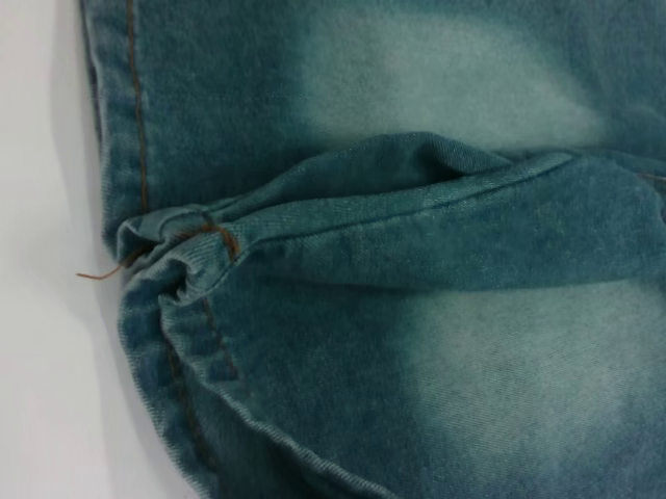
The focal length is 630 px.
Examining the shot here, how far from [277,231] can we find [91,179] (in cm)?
6.2

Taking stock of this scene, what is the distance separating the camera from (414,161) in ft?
0.834

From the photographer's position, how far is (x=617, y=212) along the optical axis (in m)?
0.294

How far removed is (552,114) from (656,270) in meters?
0.092

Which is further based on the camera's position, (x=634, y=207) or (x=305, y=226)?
(x=634, y=207)

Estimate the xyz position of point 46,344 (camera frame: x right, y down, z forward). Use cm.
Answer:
(-7.8, 2.6, 17.9)

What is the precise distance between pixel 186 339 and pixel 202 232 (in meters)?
0.039

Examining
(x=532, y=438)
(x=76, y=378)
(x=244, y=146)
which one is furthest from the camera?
(x=532, y=438)

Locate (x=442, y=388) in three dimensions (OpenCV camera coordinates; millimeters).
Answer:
(45, 53, 246)

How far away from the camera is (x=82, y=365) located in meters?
0.182

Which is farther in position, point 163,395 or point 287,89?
point 287,89

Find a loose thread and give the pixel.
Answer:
(100,277)

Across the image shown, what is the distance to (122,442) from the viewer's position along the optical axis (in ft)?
0.600

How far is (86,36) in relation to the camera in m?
0.206

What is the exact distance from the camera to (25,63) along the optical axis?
0.194 m

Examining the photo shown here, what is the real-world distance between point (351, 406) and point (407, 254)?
0.189ft

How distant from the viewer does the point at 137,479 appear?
0.183 m

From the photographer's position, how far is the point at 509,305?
0.915ft
